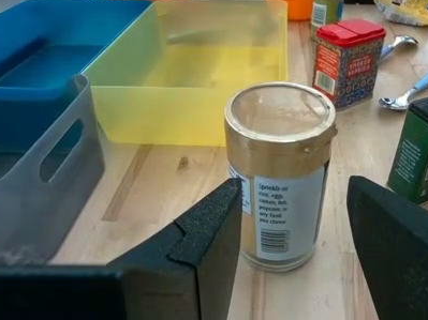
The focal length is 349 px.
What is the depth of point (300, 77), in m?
0.445
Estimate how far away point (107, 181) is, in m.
0.297
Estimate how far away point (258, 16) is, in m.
0.494
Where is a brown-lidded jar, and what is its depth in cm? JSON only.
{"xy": [279, 175], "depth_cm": 17.4}
